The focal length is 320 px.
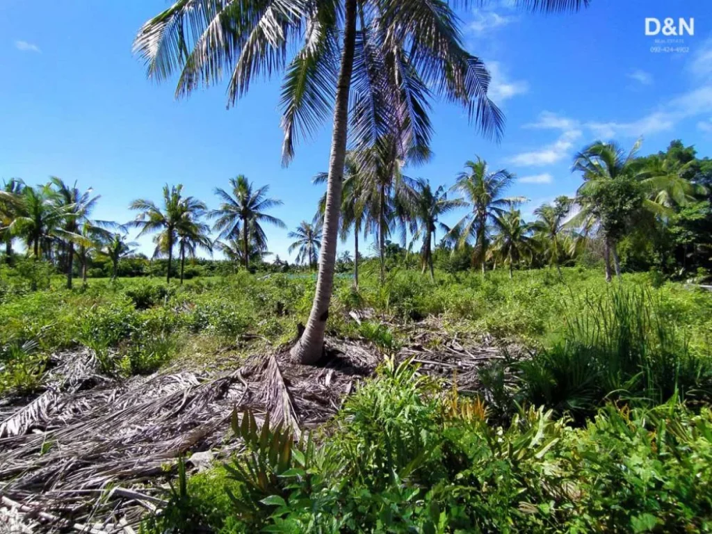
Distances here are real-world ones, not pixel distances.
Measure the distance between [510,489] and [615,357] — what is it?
2268mm

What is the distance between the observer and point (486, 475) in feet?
5.27

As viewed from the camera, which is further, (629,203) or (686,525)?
(629,203)

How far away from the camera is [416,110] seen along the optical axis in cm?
519

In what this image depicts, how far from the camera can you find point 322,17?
4.51m

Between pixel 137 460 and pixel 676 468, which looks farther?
pixel 137 460

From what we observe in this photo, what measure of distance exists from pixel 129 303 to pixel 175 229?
17.8m

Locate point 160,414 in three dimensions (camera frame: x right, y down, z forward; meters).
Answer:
(-2.10, 1.59, 3.44)

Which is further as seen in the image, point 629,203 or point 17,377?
point 629,203

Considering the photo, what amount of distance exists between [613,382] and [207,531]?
10.8 ft

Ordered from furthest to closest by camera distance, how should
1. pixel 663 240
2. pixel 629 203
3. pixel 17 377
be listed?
pixel 663 240 > pixel 629 203 > pixel 17 377

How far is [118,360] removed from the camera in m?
5.12

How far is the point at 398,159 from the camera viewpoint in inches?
254

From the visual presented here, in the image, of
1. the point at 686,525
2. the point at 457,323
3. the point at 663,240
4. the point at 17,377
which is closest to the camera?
the point at 686,525

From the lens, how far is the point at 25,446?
2.96 metres

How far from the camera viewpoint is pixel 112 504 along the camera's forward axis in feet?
7.09

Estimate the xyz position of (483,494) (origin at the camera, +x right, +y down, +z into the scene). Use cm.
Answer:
(66, 117, 164)

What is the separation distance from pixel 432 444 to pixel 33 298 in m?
10.4

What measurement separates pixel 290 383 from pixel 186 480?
64.0 inches

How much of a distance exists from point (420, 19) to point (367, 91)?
147cm

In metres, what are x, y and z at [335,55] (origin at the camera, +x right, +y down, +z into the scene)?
(-0.32, -3.33, 5.02)

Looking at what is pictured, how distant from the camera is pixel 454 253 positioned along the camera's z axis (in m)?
25.1

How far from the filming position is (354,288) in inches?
400
